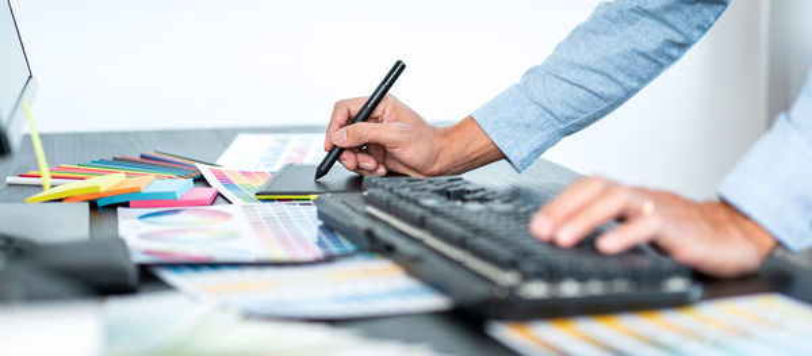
The real-world length of the blue sticky note located at x=153, y=192 comes to approximately 10 centimeters.
Depth-wise, of the black keyboard located at x=497, y=251 and the paper with colored circle located at x=229, y=234, the nearer is the black keyboard.
Physically, the yellow sticky note located at x=79, y=188 is about 10 centimeters in length.
